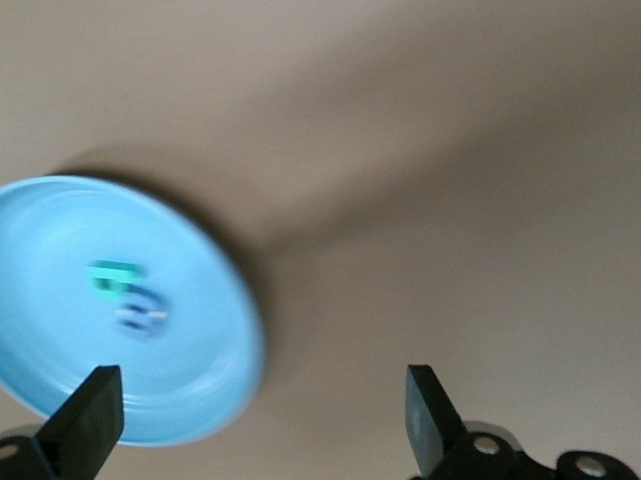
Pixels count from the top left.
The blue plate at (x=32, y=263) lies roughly 8.4 inches from the fingertips.
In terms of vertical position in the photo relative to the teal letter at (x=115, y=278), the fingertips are further down.
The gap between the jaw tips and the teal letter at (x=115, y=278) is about 6.5 inches.
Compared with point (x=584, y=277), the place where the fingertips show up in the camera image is lower.
